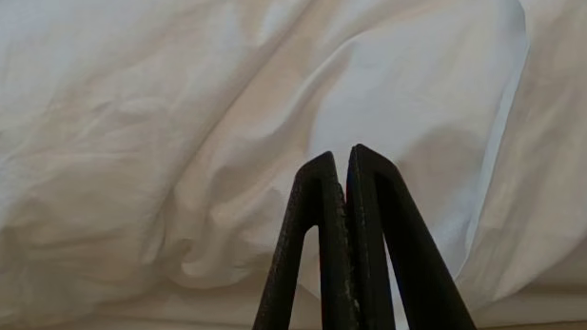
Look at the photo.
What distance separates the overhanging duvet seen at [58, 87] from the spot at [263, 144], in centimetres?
12.2 cm
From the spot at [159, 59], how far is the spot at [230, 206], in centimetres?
9.7 cm
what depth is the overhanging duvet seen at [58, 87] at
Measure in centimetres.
35.8 cm
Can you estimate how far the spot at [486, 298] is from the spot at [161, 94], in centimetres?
21.7 cm
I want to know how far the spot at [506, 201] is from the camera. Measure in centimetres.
32.5 cm
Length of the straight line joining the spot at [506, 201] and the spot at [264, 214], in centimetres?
14.1 cm
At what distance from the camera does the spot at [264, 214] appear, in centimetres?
37.9 cm
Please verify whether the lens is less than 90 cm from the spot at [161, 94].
yes
